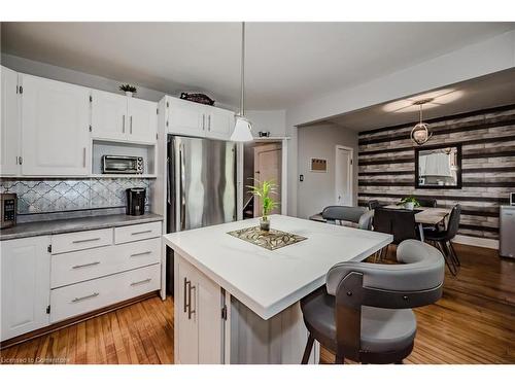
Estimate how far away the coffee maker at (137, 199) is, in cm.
246.3
